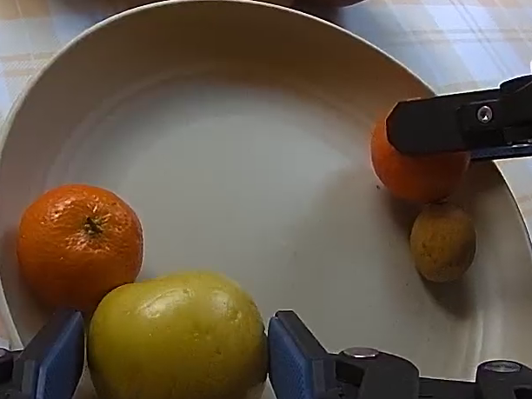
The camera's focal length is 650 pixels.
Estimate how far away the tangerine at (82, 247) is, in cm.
17.6
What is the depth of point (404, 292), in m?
0.227
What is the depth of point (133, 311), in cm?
13.8
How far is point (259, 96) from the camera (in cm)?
25.8
